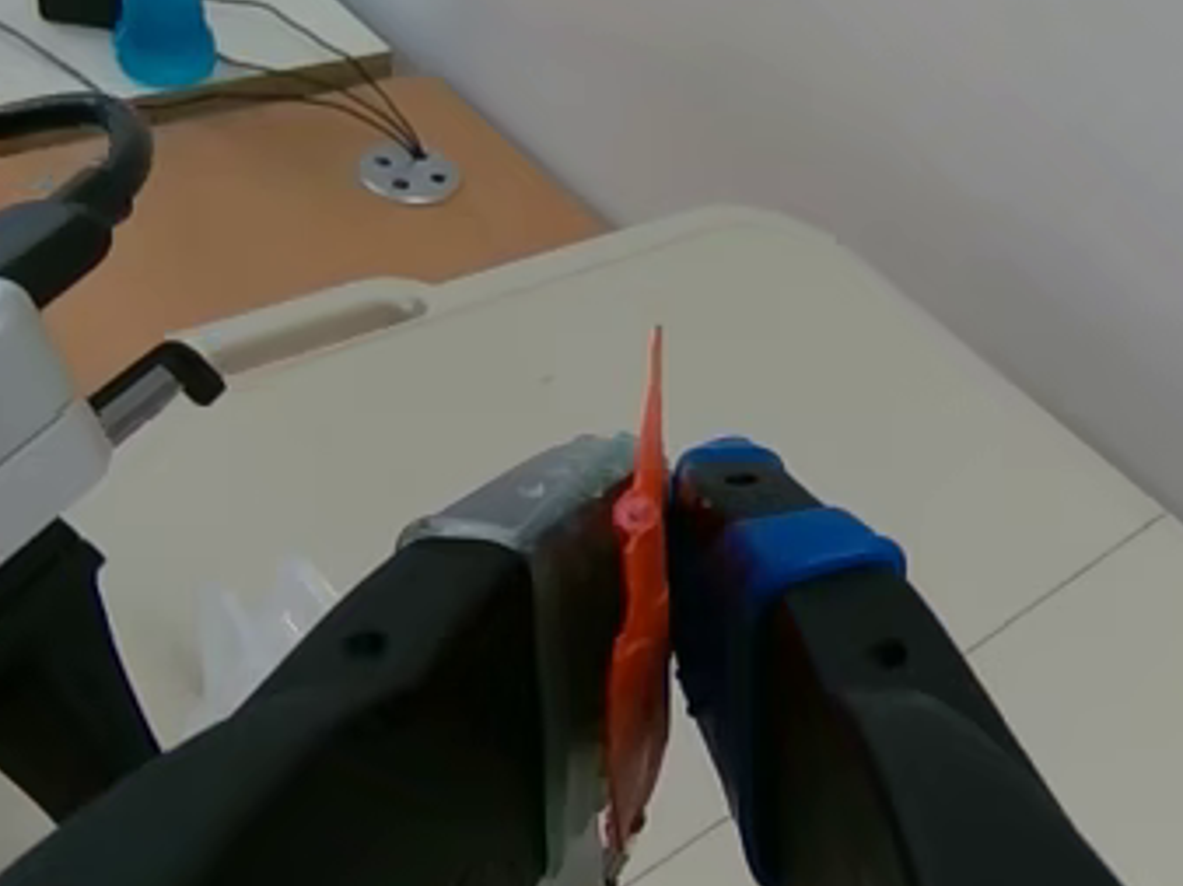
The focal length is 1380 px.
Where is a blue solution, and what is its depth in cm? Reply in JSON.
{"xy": [162, 40], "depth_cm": 100.1}
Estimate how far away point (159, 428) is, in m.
0.503
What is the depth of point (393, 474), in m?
0.522
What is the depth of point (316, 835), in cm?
7.6
